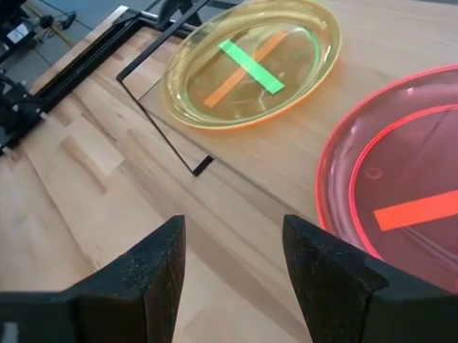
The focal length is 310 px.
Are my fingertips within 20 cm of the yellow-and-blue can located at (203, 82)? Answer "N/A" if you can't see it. N/A
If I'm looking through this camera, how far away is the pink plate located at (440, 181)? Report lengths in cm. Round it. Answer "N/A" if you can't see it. 16
